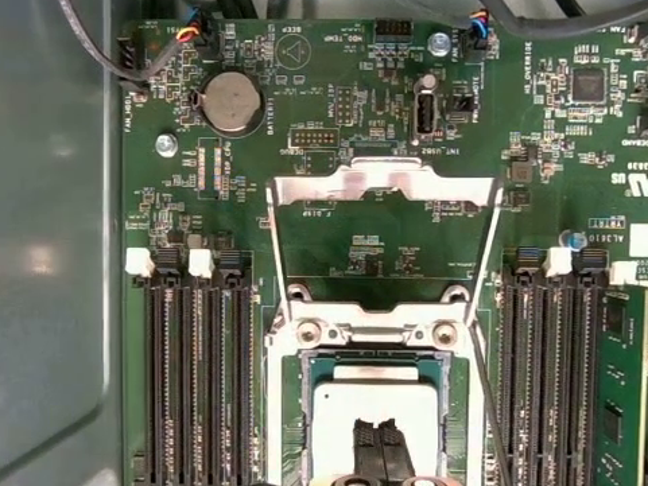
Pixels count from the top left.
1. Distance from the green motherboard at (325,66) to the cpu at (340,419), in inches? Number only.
4.8
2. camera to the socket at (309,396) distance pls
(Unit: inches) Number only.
7.3
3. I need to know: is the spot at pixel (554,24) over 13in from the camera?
No
